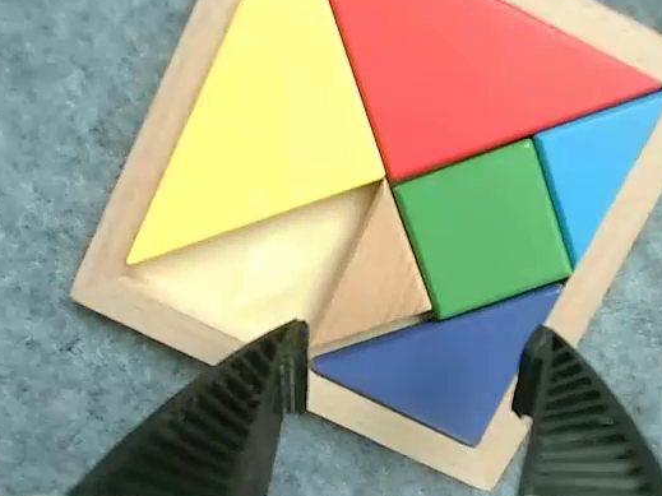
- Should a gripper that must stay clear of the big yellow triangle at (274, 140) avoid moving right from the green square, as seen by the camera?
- no
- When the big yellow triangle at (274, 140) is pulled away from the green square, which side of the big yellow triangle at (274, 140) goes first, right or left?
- left
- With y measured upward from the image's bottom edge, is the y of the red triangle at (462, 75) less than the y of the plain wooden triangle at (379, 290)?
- no
